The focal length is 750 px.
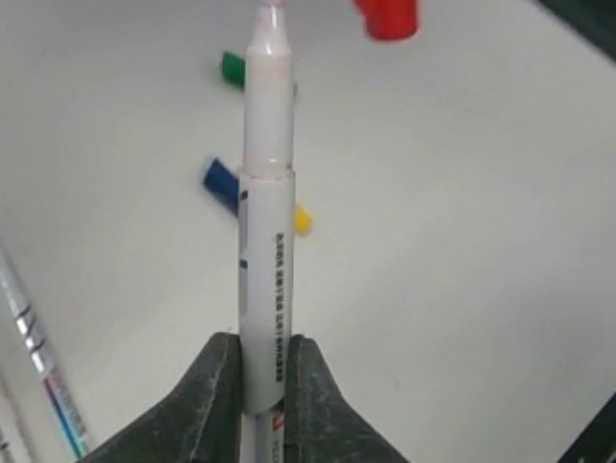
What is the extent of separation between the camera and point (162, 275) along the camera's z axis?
337mm

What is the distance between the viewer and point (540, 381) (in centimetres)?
43.0

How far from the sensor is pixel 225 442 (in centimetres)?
11.7

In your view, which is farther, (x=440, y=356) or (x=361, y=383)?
(x=440, y=356)

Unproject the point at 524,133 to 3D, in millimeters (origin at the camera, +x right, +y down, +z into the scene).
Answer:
(142, -64, 495)

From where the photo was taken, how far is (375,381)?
37.3 cm

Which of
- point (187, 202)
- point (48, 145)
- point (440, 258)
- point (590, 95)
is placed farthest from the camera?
point (590, 95)

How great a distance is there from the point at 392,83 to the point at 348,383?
185 millimetres

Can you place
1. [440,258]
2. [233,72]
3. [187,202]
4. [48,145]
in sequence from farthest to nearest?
[440,258], [233,72], [187,202], [48,145]

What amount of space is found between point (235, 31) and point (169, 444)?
0.342 m

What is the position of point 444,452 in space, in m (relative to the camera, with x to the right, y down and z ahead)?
(0.070, 0.113, 0.380)

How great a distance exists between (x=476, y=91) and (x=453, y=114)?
0.030 metres

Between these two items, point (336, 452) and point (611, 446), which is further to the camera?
point (611, 446)

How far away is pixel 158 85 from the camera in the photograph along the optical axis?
1.214ft

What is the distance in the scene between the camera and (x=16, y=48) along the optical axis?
340 mm

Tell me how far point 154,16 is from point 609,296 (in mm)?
327

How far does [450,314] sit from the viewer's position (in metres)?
0.412

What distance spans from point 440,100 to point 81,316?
26.0cm

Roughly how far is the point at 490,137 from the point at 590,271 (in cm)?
10.8

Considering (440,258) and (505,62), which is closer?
(440,258)

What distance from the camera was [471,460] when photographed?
0.387 metres

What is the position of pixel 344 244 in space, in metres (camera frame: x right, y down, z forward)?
(0.019, 0.007, 0.393)

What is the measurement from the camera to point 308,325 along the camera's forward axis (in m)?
0.365
